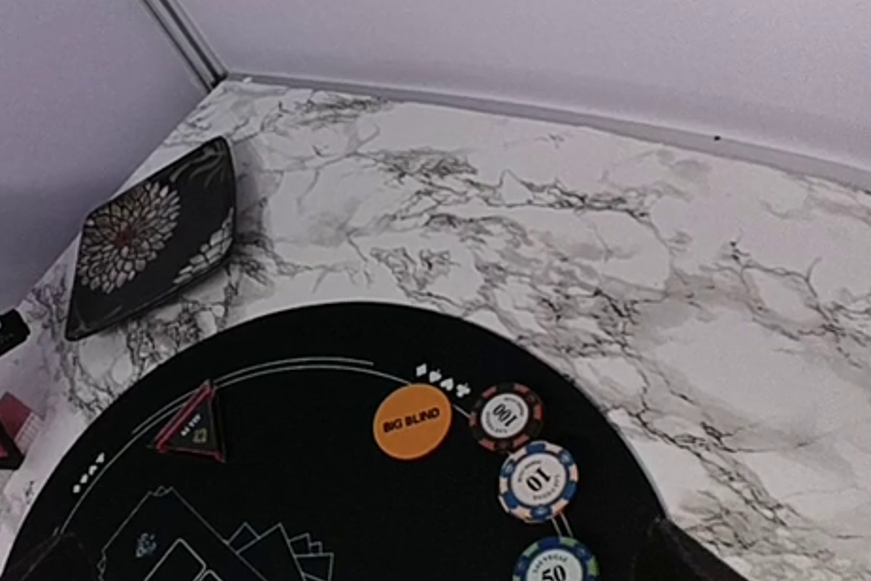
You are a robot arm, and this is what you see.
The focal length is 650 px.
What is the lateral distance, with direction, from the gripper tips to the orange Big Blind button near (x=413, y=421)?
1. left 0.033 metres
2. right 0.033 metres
2

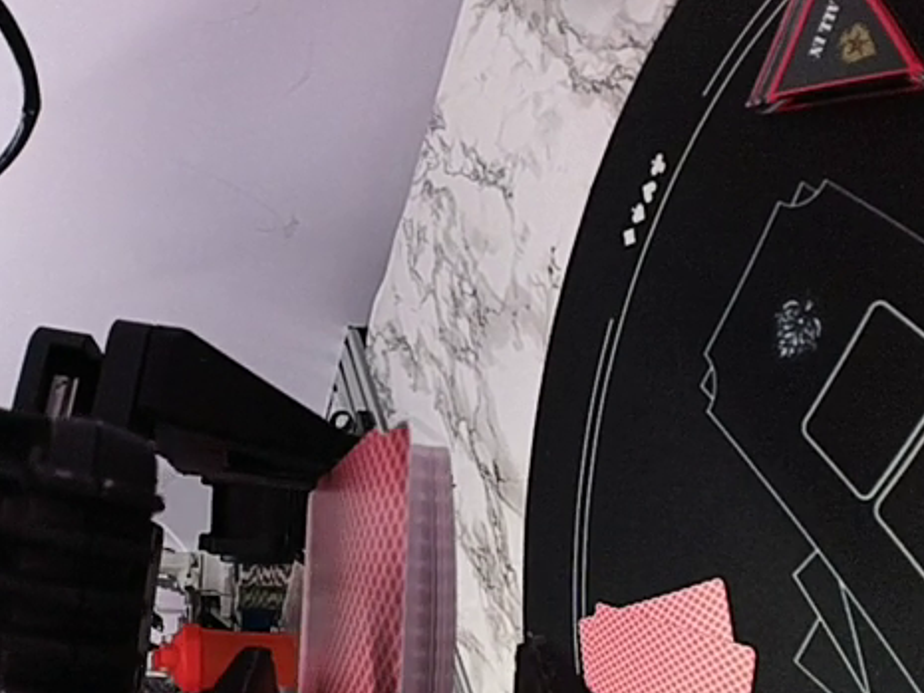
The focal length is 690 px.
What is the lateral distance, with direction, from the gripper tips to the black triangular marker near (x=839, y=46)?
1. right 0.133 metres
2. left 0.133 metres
1

